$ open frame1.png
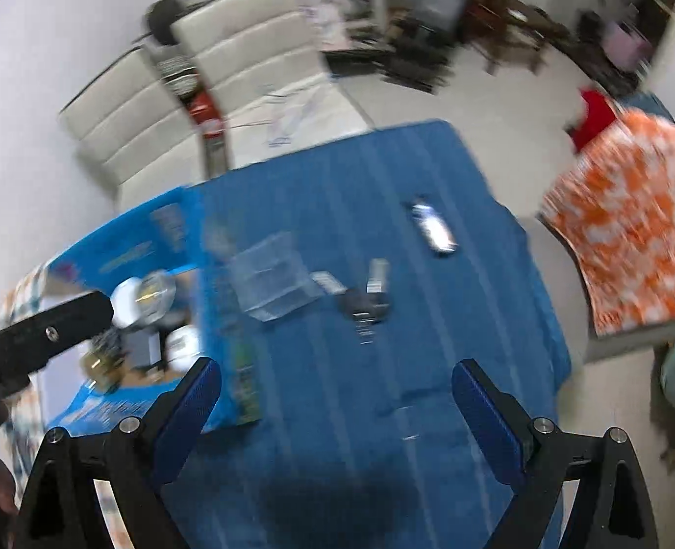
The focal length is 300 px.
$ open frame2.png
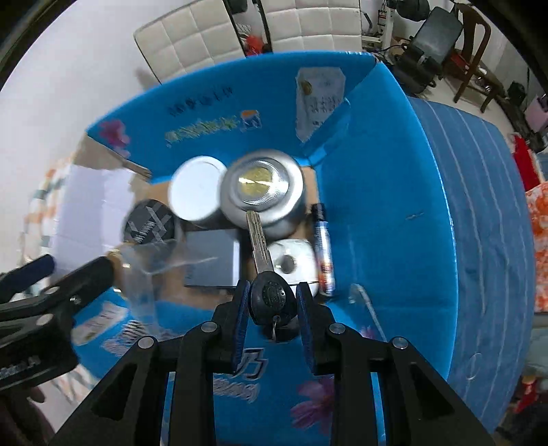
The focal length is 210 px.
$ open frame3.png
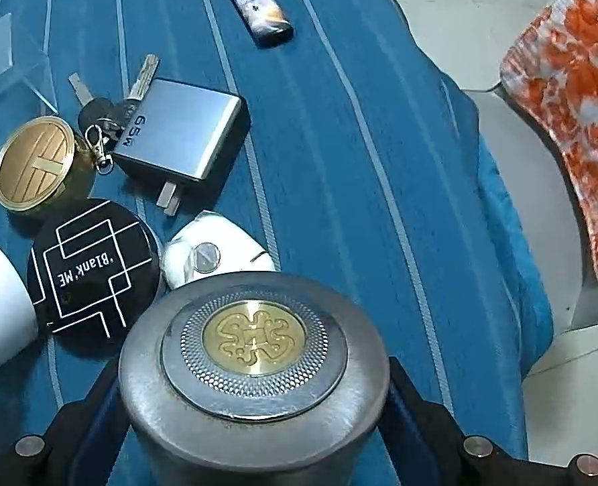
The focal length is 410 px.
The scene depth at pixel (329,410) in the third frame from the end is 29 centimetres.
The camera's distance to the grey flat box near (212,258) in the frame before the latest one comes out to 18 centimetres.
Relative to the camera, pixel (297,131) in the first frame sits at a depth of 80 centimetres.
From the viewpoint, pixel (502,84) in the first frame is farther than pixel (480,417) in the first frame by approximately 123 centimetres.
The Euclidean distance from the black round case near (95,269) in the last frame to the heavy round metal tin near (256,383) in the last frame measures 12 centimetres.
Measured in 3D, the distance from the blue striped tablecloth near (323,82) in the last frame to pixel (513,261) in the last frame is 36 centimetres.
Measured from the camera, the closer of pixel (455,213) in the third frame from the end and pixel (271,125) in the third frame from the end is pixel (455,213) in the third frame from the end.
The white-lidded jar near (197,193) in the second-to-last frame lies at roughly 19 centimetres from the camera.
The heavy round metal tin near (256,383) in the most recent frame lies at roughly 9 centimetres from the camera.
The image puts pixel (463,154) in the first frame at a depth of 36 centimetres.
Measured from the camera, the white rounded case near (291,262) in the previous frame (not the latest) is 17 centimetres away.
